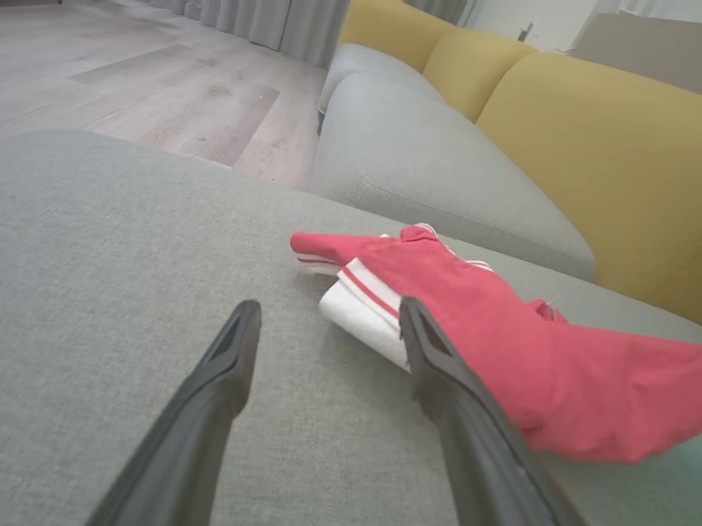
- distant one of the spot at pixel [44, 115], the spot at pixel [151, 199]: the spot at pixel [44, 115]
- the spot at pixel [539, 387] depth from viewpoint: 192 millimeters
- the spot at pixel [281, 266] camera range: 275 millimeters
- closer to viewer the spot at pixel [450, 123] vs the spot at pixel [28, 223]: the spot at pixel [28, 223]
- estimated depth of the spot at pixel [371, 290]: 215 millimeters
